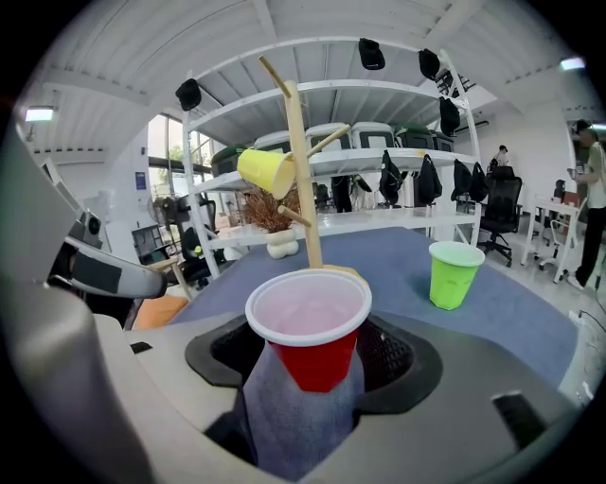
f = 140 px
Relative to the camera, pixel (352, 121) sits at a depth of nine hundred seventy-two millimetres.
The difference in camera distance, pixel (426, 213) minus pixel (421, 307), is seven hundred sixteen millimetres.
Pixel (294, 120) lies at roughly one hundred sixty millimetres from the camera.
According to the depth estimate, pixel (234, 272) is three hundred fifty-seven millimetres from the camera.
